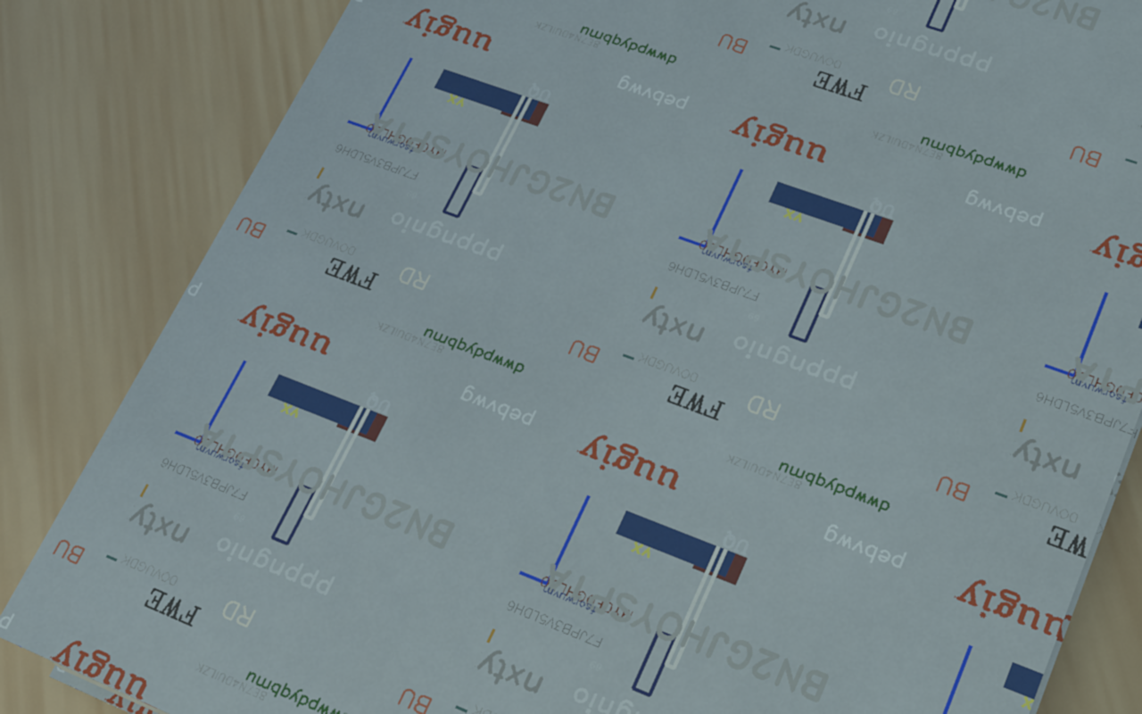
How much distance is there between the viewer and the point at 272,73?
1.344 feet

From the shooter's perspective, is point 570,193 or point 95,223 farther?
point 95,223

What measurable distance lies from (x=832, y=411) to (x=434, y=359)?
7.0 cm

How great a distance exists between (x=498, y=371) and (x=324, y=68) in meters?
0.073

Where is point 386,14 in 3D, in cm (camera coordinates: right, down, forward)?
(-3.5, -6.5, 37.7)

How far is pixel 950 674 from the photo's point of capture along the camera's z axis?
0.313 meters

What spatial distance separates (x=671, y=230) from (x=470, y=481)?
0.058m

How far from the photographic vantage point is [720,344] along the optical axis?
34.1cm

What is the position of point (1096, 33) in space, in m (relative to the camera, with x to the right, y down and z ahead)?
(0.096, -0.059, 0.358)

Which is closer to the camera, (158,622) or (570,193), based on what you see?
(158,622)

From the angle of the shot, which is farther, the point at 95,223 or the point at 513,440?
the point at 95,223

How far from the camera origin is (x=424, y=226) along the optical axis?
1.172 feet

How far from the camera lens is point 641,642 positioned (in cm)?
32.1

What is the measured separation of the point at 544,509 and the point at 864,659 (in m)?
0.059

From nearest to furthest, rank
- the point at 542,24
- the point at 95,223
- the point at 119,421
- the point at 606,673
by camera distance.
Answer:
the point at 606,673, the point at 119,421, the point at 542,24, the point at 95,223

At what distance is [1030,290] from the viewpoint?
339 mm

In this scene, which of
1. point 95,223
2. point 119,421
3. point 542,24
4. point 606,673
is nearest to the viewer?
point 606,673

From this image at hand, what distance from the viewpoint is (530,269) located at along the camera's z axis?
0.351m

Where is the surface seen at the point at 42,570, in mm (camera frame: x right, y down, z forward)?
(-91, 37, 338)

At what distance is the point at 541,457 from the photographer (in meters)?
0.336

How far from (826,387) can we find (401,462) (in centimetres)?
7.4

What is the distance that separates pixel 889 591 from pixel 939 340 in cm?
4.6

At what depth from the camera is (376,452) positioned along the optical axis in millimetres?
340
